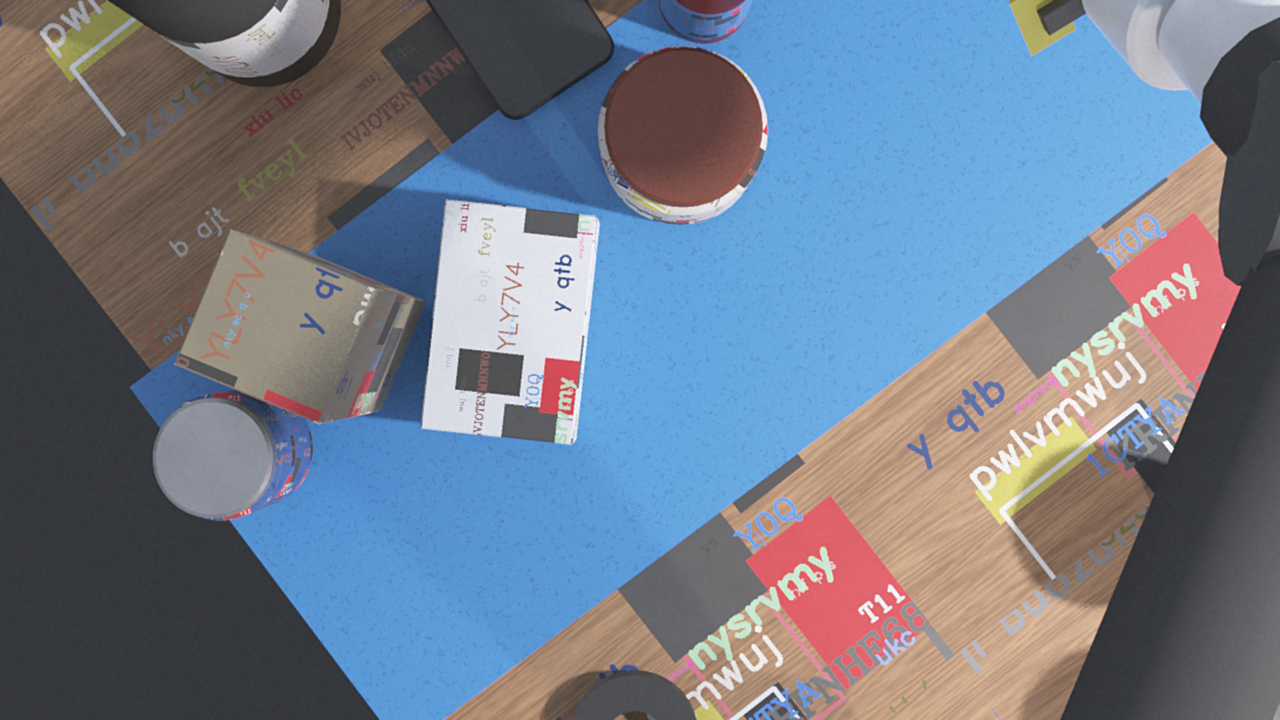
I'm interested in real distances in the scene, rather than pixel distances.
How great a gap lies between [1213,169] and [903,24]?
0.626 ft

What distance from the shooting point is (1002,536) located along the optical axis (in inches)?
43.28

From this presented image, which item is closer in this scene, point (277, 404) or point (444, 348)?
point (277, 404)

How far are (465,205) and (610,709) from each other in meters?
0.29

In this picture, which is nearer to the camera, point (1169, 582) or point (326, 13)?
point (1169, 582)

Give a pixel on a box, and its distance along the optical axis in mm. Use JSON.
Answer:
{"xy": [510, 322], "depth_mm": 1031}

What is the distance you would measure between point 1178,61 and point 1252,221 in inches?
3.77

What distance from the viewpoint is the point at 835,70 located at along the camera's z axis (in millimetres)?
1097

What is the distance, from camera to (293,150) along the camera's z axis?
1099 mm

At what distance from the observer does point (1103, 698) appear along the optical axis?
2.075 ft

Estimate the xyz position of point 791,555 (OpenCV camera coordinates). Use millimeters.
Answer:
(84, 109, 1099)

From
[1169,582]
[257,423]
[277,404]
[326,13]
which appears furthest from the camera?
[326,13]

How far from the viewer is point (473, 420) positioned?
1031 mm

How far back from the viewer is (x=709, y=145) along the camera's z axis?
99.7 cm

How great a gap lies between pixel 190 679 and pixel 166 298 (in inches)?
37.19

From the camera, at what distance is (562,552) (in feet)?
3.60

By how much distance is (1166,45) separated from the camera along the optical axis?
77.5 centimetres

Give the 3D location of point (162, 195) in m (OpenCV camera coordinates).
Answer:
(-0.266, -0.092, 1.099)
